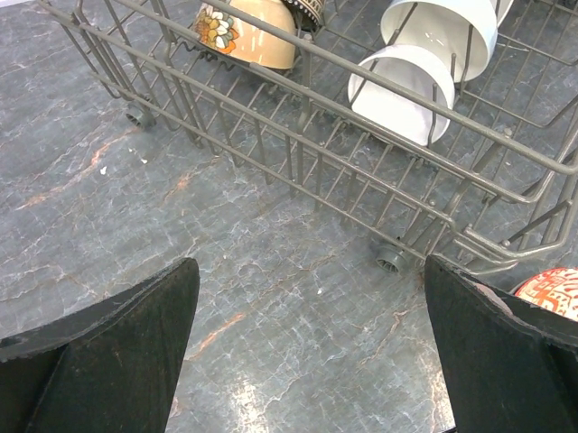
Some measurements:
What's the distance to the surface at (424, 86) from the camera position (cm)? 37.2 centimetres
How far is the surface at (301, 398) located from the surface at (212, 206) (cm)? 22.1 centimetres
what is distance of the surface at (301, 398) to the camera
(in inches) 14.3 inches
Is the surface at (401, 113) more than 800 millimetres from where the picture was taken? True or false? false
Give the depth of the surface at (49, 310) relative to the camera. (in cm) 40.9 centimetres
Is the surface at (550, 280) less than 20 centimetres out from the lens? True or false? false
